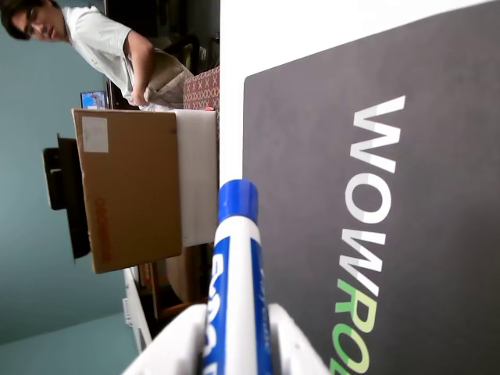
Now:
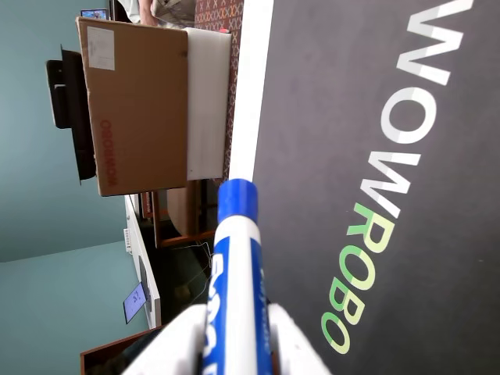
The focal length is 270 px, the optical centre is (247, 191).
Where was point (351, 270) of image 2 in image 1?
[346, 351]
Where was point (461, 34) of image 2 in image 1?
[398, 130]
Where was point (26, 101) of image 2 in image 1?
[27, 177]
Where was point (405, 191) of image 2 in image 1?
[380, 269]
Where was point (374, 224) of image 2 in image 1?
[358, 302]
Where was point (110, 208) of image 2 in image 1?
[109, 276]
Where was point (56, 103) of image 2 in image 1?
[52, 187]
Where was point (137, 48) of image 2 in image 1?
[130, 132]
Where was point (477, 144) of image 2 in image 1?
[433, 227]
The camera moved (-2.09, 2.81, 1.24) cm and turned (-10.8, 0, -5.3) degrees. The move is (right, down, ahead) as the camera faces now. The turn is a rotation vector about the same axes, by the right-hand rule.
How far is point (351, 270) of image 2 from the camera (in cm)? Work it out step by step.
In image 1: (346, 351)
Lens distortion: small
Without the rotation = (346, 351) rotated by (10.8, 0, 5.3) degrees = (326, 296)
Disparity in y = 296 - 270 = 26 px
Pixels from centre = 296 - 191 = 105 px
Depth = (focal length * move down - pixels from centre * move ahead) / disparity = (270 * 2.81 - 105 * 1.24) / 26 = (758.7 - 130.2) / 26 = 628.5 / 26 = 24.2 cm
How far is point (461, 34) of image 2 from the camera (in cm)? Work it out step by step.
In image 1: (398, 130)
Lens distortion: small
Without the rotation = (398, 130) rotated by (10.8, 0, 5.3) degrees = (415, 89)
Disparity in y = 89 - 34 = 55 px
Pixels from centre = 89 - 191 = -102 px
Depth = (focal length * move down - pixels from centre * move ahead) / disparity = (270 * 2.81 - (-102) * 1.24) / 55 = (758.7 - (-126.48)) / 55 = 885.18 / 55 = 16.1 cm
